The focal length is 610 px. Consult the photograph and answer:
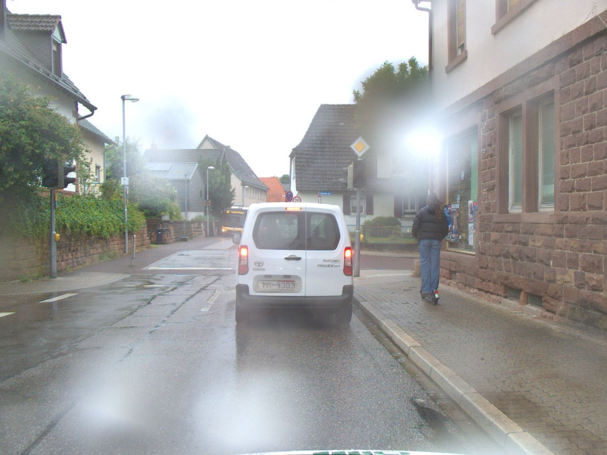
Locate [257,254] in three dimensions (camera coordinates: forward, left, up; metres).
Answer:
(8.77, 0.65, -0.37)

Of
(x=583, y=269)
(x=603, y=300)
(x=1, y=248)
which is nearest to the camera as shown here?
(x=603, y=300)

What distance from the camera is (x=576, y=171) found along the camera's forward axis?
7.84 metres

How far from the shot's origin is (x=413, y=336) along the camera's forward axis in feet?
25.4

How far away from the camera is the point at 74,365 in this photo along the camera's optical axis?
6670mm

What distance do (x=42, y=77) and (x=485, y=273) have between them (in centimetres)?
1655

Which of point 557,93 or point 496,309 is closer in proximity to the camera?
point 557,93

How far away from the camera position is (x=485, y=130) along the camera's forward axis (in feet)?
36.4

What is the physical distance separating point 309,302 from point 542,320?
3277 mm

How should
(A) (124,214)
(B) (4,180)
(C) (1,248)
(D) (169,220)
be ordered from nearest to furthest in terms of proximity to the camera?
(B) (4,180) < (C) (1,248) < (A) (124,214) < (D) (169,220)

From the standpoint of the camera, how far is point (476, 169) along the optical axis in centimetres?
1227

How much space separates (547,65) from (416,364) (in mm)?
4585

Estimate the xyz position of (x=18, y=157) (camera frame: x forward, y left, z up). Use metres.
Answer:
(14.90, 6.79, 1.60)

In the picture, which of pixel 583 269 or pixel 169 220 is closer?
pixel 583 269

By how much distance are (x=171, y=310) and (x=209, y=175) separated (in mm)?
56585

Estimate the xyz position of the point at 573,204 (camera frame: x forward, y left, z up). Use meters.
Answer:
(7.92, -3.55, 0.29)

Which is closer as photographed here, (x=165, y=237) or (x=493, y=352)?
(x=493, y=352)

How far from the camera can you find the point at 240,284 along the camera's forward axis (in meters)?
8.88

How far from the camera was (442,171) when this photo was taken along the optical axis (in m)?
14.0

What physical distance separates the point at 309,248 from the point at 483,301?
3.57 meters

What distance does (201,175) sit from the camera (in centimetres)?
6251

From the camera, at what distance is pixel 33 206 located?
1643 centimetres

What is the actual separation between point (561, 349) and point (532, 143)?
146 inches
